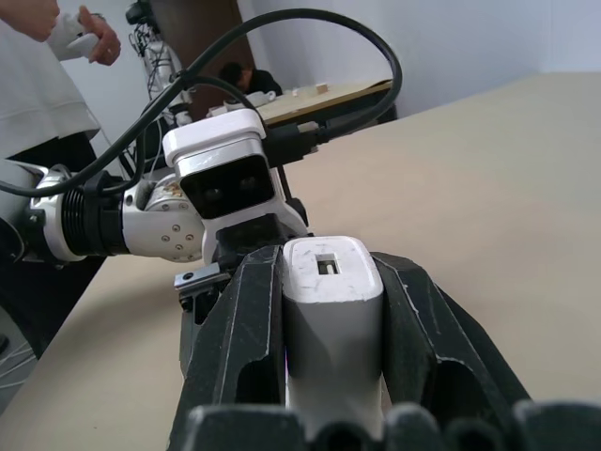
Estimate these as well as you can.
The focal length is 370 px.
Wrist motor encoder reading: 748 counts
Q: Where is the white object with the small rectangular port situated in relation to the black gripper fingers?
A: Between the gripper fingers
Q: How far is it from the surface at (172, 145) over to the surface at (325, 412), in metres? Return JSON.
A: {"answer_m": 0.131}
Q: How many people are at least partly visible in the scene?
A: Two people are at least partly visible.
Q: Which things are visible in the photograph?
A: The photograph shows robotic arms, black gripper fingers, a white object with a port, a black cable, tables and people.
Q: Could you figure out which of the surface at (275, 221) and the white charger at (330, 324) is farther away? Return JSON.
A: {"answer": "surface at (275, 221)"}
Q: Checking: how far is the white charger at (330, 324) from the surface at (439, 341), in metres? Return JSON.
A: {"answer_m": 0.022}
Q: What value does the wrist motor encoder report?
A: The wrist motor encoder reports 748 counts.
